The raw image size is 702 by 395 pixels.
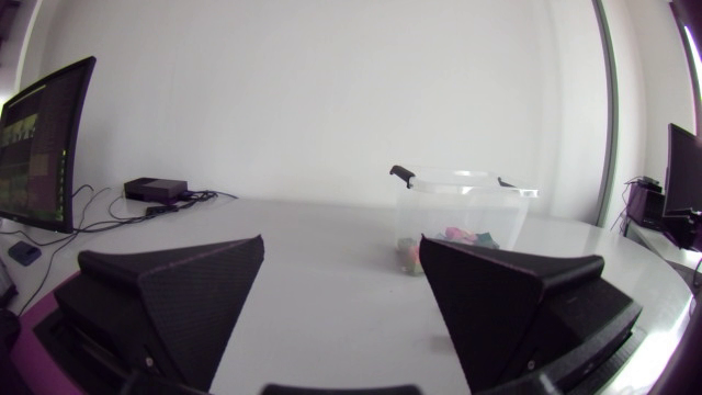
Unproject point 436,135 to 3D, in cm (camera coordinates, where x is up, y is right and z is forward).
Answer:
(14.4, 31.6, 77.4)

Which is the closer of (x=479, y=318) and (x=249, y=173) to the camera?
(x=479, y=318)

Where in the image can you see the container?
[461, 209]

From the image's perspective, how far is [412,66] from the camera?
0.727 m

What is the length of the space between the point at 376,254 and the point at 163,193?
2.161 ft

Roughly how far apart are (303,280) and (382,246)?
21.4 cm

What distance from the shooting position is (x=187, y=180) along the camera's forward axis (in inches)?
31.34

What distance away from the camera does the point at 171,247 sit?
42.3cm

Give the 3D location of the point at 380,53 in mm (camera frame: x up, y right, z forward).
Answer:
(403, 126, 719)

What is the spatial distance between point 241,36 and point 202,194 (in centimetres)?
55.6

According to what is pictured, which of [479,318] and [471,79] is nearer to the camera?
[479,318]

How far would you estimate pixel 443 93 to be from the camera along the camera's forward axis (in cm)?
74.5

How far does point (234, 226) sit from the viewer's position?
57.7 centimetres

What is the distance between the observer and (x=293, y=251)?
0.487 meters

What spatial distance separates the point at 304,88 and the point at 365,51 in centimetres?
23.1

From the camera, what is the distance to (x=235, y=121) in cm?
75.8

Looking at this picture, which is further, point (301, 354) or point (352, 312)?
point (352, 312)

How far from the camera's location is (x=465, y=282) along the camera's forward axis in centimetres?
7.2
